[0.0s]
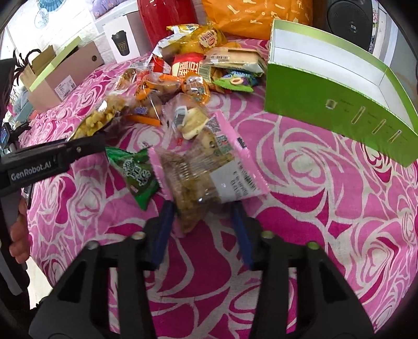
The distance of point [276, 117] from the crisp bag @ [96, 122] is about 196 millimeters.
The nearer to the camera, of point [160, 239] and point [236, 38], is point [160, 239].
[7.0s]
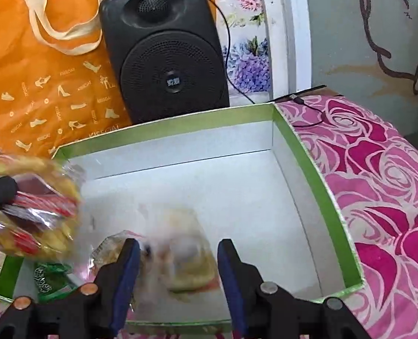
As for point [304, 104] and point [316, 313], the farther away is point [304, 104].
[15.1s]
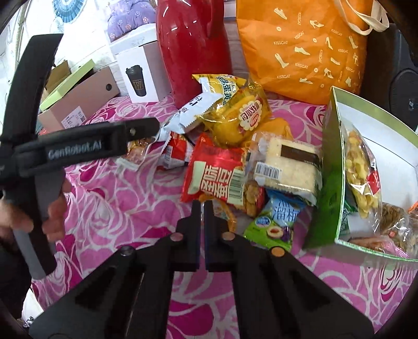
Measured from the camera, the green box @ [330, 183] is 110 millimeters away.
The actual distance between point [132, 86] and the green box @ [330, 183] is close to 424 millimeters.
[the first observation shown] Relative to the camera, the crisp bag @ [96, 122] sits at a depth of 133 millimeters.
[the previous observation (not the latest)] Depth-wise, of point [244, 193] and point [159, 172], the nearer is point [244, 193].
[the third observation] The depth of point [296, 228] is 135 millimeters.
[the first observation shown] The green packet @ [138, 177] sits 125 millimeters from the camera.
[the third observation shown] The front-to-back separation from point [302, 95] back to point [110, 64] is 178 millimeters.
